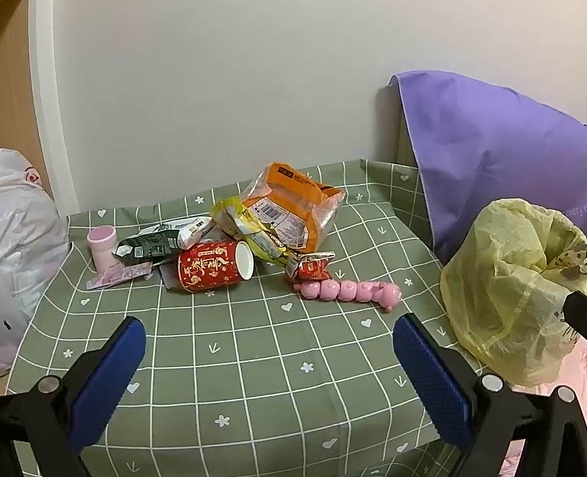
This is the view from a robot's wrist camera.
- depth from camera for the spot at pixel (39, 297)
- Maybe 11.9 inches.
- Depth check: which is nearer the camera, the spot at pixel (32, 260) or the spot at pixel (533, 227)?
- The spot at pixel (32, 260) is nearer the lens.
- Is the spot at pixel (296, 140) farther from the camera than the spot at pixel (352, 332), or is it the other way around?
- The spot at pixel (296, 140) is more distant.
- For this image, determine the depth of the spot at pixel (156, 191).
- It's roughly 19.5 inches from the lens.
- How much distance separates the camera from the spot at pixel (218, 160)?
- About 19.7 inches from the camera.
